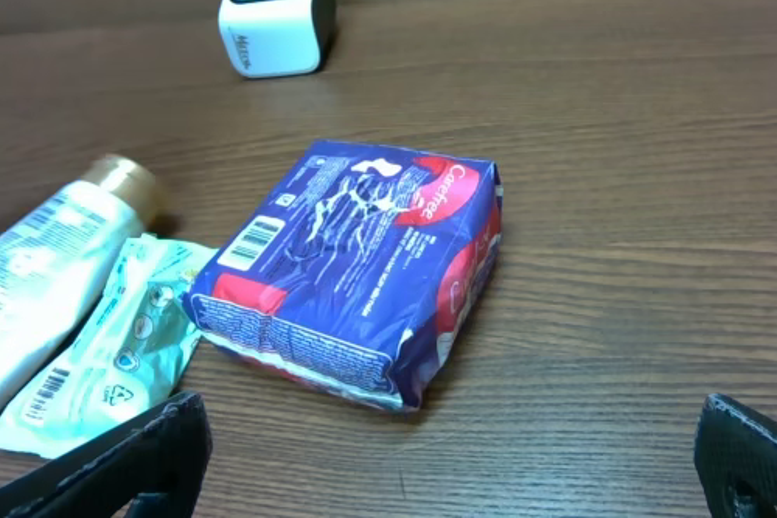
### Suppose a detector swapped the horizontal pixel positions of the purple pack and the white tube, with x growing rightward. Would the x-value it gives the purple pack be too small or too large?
Too small

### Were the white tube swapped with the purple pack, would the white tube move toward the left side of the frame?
No

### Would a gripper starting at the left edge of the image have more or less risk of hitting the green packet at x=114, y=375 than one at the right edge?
More

